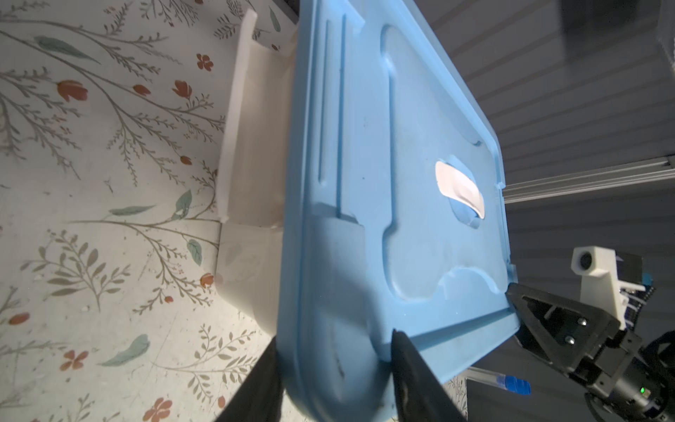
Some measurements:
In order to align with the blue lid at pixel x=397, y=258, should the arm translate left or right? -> right
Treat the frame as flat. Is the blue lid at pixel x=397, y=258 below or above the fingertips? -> above
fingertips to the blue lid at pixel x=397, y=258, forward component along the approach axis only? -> 0.038 meters
